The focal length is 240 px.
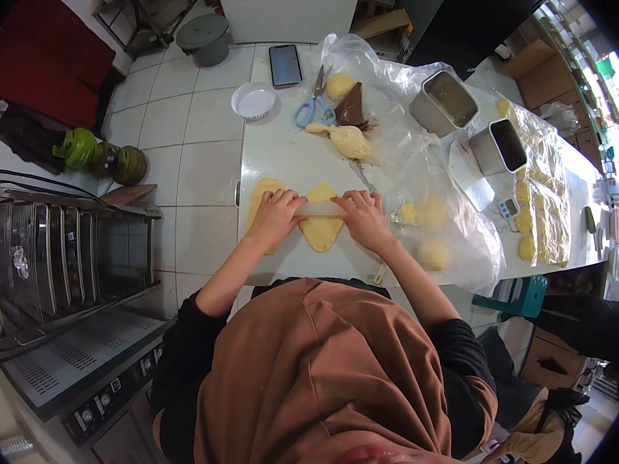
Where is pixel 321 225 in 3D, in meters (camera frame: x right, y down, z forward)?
(0.025, -0.014, 0.493)

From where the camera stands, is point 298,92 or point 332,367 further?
point 298,92

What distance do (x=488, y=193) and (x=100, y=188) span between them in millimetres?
2185

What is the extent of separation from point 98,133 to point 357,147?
6.423 feet

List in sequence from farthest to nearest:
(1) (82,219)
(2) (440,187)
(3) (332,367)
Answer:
(1) (82,219) → (2) (440,187) → (3) (332,367)

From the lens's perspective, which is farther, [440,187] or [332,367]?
[440,187]

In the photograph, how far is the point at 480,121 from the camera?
528 millimetres

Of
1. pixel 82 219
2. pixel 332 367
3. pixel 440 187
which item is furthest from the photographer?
pixel 82 219

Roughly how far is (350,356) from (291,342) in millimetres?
59

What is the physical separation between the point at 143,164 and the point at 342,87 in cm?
132.1

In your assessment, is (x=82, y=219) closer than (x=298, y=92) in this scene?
No

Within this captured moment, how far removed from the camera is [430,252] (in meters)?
0.46

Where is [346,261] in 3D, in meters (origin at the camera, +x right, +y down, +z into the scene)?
(0.081, 0.064, 0.510)

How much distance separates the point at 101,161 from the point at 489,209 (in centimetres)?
184.8

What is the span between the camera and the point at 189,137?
4.267 feet

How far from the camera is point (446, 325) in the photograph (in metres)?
0.34

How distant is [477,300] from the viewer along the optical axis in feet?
4.38

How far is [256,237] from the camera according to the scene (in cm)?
40.9

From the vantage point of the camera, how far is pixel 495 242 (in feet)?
1.42

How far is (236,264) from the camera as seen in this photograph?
15.64 inches

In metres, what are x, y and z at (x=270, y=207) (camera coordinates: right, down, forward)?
(-0.070, -0.045, 0.430)

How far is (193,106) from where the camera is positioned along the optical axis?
51.74 inches

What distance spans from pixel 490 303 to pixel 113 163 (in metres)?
2.62
